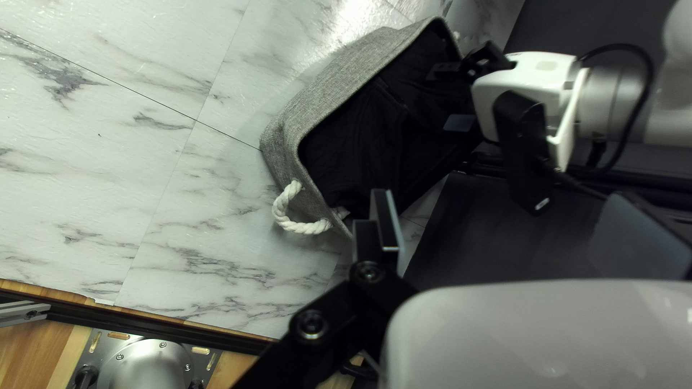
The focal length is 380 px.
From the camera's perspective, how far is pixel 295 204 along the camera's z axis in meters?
0.562

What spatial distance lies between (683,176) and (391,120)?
1.233 ft

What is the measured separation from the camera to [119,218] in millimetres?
500

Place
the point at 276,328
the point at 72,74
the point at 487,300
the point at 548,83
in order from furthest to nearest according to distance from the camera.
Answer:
the point at 276,328 → the point at 72,74 → the point at 548,83 → the point at 487,300

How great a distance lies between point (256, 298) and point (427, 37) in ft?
1.543

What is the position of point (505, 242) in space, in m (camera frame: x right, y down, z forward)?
(0.289, 0.078, 0.643)

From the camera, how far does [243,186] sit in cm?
56.7

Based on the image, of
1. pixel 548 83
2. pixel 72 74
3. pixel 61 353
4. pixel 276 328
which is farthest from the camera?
pixel 276 328

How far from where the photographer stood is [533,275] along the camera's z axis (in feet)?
1.934

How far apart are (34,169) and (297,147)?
311 millimetres

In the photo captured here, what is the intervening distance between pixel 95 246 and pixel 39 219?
0.069 metres

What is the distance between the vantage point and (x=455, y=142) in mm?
544

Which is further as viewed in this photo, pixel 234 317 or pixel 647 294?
pixel 234 317

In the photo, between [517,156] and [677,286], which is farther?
[517,156]

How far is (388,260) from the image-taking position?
110mm

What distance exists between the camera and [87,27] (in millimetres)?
446

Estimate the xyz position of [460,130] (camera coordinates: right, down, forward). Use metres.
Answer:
(0.176, -0.093, 0.533)

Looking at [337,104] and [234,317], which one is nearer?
[337,104]

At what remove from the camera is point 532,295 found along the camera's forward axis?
7.7cm

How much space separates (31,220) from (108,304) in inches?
5.58

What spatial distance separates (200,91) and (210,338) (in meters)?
0.366

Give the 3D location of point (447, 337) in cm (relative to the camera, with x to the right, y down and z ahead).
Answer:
(2.1, 2.6, 7.0)

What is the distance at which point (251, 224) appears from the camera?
1.912 ft
